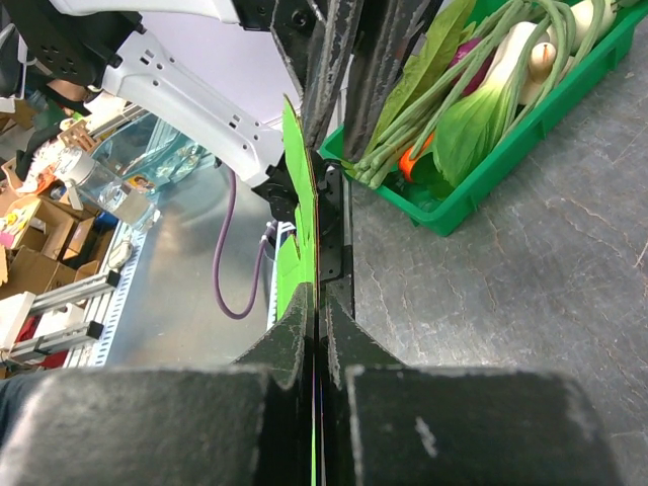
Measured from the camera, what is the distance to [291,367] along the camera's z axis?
0.251ft

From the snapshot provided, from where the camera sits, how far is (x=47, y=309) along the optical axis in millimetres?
855

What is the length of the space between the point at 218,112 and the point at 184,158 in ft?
1.597

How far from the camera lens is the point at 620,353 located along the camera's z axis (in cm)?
34.2

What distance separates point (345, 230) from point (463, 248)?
0.171m

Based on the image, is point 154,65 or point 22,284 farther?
point 22,284

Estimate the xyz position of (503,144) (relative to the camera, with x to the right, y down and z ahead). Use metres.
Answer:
(0.202, -0.110, 0.438)

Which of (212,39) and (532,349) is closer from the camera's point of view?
(532,349)

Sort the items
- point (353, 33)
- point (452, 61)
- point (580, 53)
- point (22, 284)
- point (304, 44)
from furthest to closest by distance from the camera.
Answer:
point (22, 284), point (452, 61), point (580, 53), point (304, 44), point (353, 33)

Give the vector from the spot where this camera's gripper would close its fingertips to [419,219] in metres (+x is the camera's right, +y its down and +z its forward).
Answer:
(0.112, -0.046, 0.299)

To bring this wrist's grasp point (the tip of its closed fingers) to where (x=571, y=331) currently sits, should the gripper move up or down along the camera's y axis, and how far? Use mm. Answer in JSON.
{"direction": "down", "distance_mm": 64}

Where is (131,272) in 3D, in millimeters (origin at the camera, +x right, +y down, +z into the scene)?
(-378, 58, 779)

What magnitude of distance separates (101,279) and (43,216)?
7.147ft

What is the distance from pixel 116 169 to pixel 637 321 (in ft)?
3.416

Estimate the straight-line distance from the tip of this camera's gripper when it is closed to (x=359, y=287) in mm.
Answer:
364

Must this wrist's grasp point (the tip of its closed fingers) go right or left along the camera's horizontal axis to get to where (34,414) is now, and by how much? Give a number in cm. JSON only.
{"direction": "left", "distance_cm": 2.1}

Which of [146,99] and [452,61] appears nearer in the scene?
[146,99]

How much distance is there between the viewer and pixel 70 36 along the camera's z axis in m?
0.345

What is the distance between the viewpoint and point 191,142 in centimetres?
88.5

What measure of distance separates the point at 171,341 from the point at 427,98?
52.3 centimetres

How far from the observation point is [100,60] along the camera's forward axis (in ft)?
1.213

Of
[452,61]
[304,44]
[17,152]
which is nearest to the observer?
[304,44]

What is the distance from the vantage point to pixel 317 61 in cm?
11.3

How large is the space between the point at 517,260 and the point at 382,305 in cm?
15.9

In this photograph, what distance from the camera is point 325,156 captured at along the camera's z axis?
588 millimetres

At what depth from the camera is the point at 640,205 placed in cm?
39.6

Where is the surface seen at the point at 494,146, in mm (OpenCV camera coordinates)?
(202, -114, 461)
